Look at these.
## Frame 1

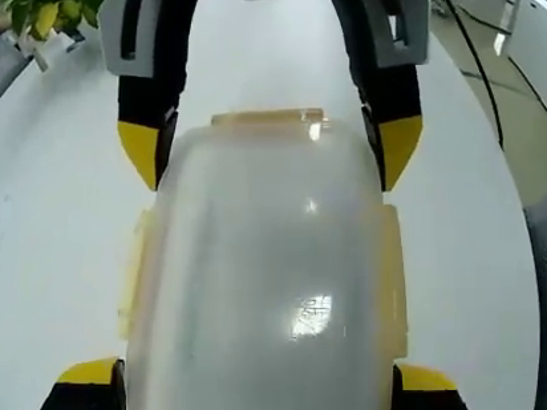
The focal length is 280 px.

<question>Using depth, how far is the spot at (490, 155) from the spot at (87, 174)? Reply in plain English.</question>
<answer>The distance from the spot at (490, 155) to the spot at (87, 174) is 40.4cm.</answer>
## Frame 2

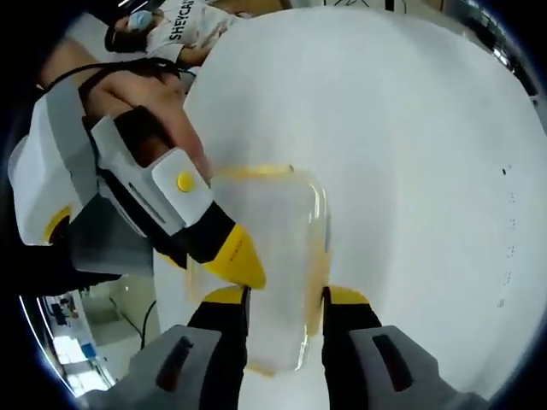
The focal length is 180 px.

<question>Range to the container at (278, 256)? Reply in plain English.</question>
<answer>The container at (278, 256) is at a depth of 19.6cm.</answer>
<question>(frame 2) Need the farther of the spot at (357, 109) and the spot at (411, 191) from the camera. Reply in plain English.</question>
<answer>For the spot at (357, 109) versus the spot at (411, 191), the deeper object is the spot at (357, 109).</answer>
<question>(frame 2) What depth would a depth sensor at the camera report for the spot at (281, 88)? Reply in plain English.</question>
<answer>From the lens, the spot at (281, 88) is about 22.5cm away.</answer>
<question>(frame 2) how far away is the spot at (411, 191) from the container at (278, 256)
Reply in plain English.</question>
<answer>The container at (278, 256) and the spot at (411, 191) sit about 16.6cm from each other.</answer>
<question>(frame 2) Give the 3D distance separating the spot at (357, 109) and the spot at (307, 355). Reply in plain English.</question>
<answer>In the real scene, the spot at (357, 109) and the spot at (307, 355) are separated by 31.4cm, point to point.</answer>
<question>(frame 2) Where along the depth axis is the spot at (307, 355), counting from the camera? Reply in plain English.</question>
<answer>The spot at (307, 355) has a depth from the camera of 16.8cm.</answer>
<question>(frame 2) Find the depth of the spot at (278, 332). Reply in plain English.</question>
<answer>The distance from the camera to the spot at (278, 332) comes out to 18.3cm.</answer>
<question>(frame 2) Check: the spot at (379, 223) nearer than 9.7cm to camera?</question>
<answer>no</answer>
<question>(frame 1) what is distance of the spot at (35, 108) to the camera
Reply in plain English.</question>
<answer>The estimated depth of the spot at (35, 108) from the camera is 38.3cm.</answer>
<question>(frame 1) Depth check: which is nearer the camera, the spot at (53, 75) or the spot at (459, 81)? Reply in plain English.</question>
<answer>Looking at the spot at (53, 75) and the spot at (459, 81), what sits nearer the lens is the spot at (459, 81).</answer>
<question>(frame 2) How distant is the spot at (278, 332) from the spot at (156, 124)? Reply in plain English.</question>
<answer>Between the spot at (156, 124) and the spot at (278, 332), the distance is 23.2cm.</answer>
